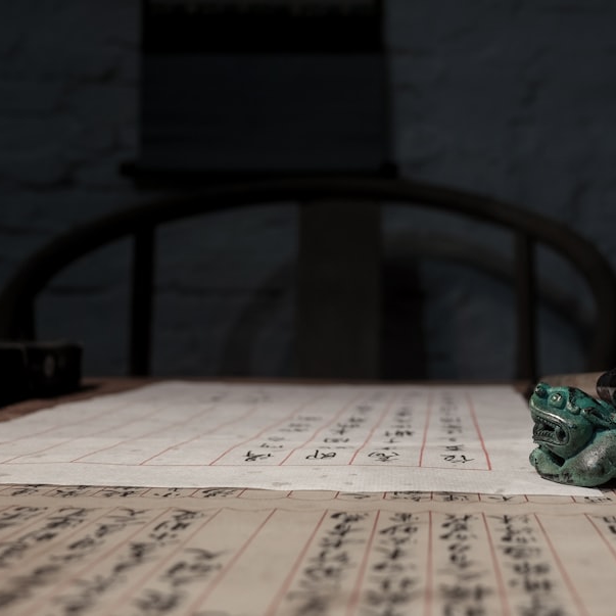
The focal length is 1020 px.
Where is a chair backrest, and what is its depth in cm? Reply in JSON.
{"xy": [324, 192], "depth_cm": 107.3}
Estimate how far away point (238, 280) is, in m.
1.402
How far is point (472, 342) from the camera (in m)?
1.399
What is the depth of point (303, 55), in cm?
142.0
